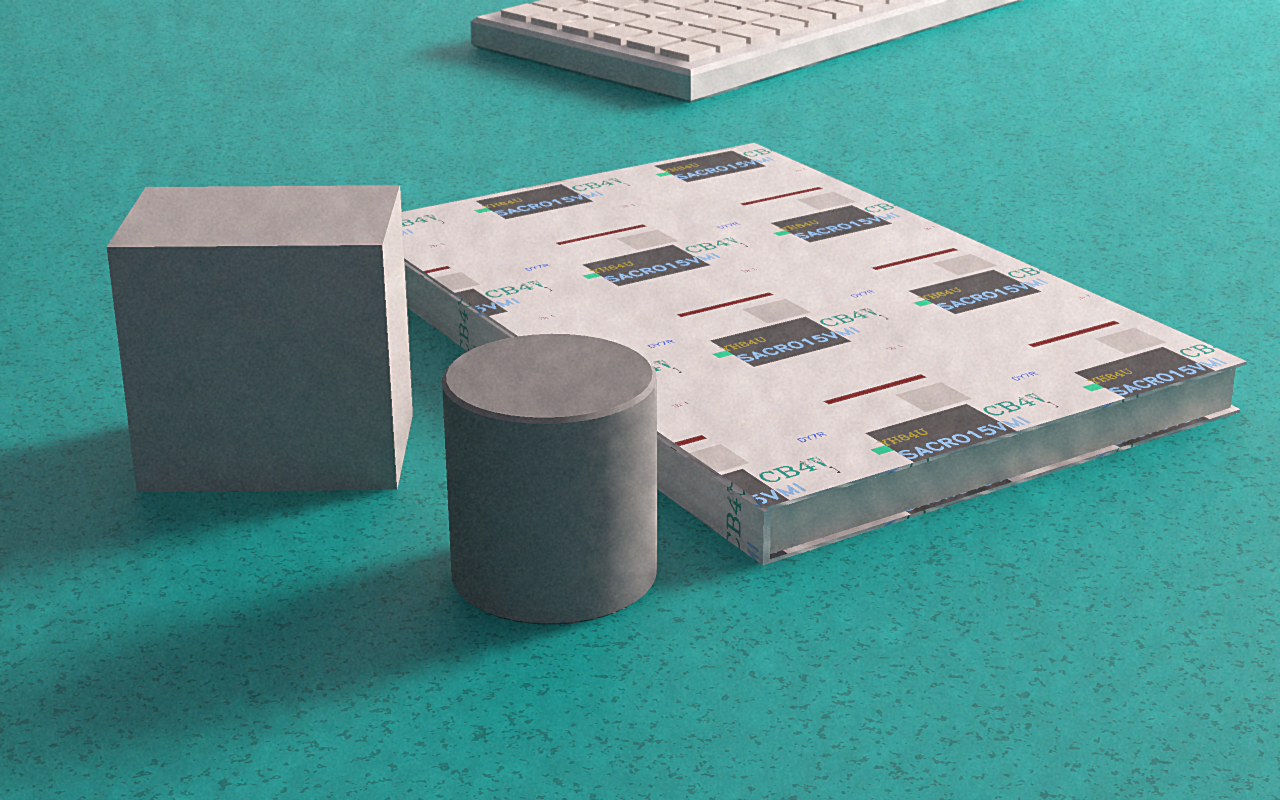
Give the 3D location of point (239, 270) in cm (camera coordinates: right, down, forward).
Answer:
(-9.4, -3.0, 46.7)

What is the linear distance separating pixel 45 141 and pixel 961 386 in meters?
0.403

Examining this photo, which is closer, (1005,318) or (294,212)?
(294,212)

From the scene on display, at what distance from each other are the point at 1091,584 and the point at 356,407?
0.178 meters

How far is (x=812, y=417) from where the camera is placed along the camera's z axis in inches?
19.44

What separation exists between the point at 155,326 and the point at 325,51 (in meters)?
0.422

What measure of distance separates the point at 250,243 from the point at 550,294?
0.123m

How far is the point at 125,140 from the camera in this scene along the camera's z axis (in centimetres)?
75.4

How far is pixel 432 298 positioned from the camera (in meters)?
0.583

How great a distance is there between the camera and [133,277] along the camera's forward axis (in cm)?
46.7

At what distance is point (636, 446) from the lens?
1.394 feet

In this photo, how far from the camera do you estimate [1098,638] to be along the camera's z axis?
1.402ft

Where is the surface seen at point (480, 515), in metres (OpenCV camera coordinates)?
(-0.034, 0.025, 0.427)

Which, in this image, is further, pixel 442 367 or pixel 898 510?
pixel 442 367

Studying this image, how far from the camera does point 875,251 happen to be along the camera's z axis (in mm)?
600

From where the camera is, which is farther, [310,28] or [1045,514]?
[310,28]

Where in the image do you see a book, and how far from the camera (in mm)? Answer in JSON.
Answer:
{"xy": [812, 340], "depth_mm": 538}

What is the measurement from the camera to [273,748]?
39.1cm
